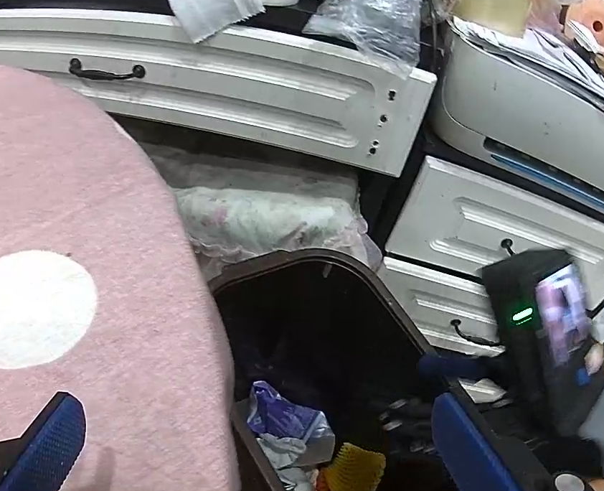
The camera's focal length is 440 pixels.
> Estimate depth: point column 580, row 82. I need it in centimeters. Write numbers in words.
forty centimetres
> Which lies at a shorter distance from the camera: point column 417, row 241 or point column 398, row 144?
point column 398, row 144
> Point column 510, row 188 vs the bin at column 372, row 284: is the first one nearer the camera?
no
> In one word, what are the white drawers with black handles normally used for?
Storage
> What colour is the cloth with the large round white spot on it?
The cloth is pink.
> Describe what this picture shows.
A robot or hand-held gripper is beside an open dark container with crumpled items inside, near a spotted cloth surface and white drawers with black handles.
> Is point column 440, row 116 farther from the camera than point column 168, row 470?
yes
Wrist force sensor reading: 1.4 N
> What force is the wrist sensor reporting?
1.4 N
